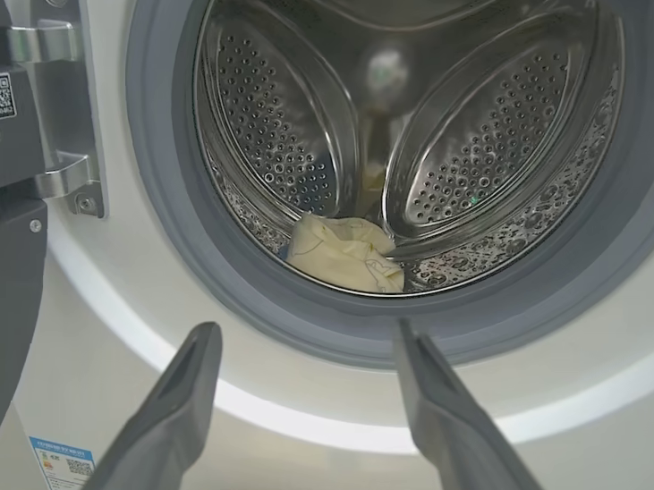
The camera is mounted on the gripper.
Now find how far pixel (612, 450) is from pixel (193, 10). Answer in centimetres.

36.5 centimetres.

In this picture, how far from the camera is pixel (478, 359) (centimetres)?

28.5 centimetres.

Who is nearer to the camera, pixel (651, 71) or pixel (352, 460)?

Pixel (651, 71).

I'm wondering how far pixel (648, 29) is from pixel (651, 71). Answer in centimetres.

1.8 centimetres.

Need depth of pixel (648, 29) from the camera. Answer in centimetres.

19.9 centimetres.

